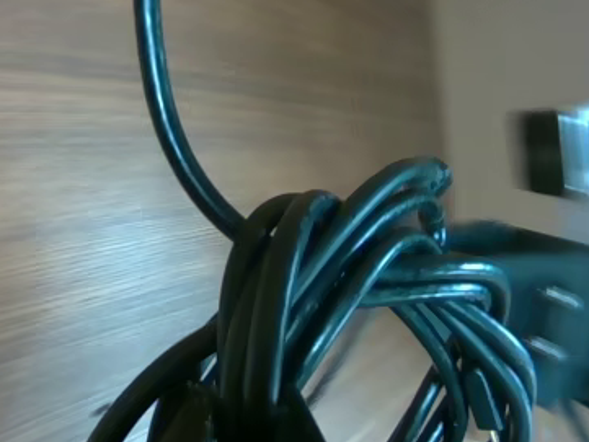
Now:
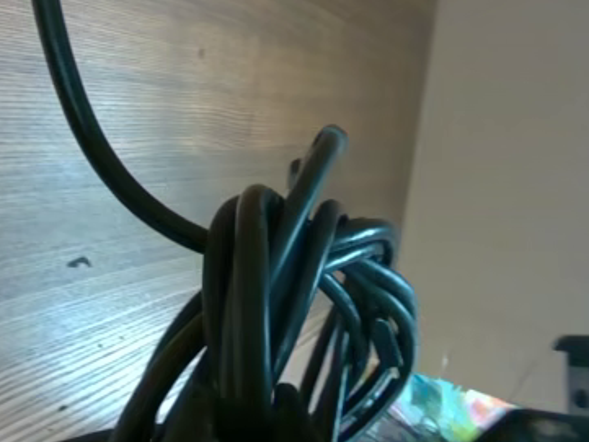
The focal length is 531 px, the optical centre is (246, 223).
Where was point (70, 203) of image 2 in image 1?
[85, 352]
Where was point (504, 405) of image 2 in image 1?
out of view
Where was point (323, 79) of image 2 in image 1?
[332, 171]
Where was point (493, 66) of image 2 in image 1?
[510, 117]
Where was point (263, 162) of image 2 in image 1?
hidden
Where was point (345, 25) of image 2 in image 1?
[342, 116]
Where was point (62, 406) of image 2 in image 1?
out of view
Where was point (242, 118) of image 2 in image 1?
hidden
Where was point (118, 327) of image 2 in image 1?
out of view
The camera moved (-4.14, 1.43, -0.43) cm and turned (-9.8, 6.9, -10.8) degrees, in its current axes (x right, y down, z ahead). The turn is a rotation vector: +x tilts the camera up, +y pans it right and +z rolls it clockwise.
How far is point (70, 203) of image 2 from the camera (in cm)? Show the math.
Same point in image 1: (85, 352)
Lens distortion: small
With the camera's turn undone = (85, 352) rotated by (9.8, -6.9, 10.8) degrees = (3, 224)
Parallax in x = 3 - 70 = -67 px
Pixels from centre = 3 - 246 = -243 px
Depth = (focal length * move right - pixels from centre * move ahead) / parallax = (531 * (-4.14) - (-243) * (-0.43)) / (-67) = (-2198.34 - 104.49) / (-67) = -2302.83 / (-67) = 34.4 cm
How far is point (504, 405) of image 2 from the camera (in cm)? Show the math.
Same point in image 1: out of view, so can't triangulate
Estimated depth ~ 84.9 cm
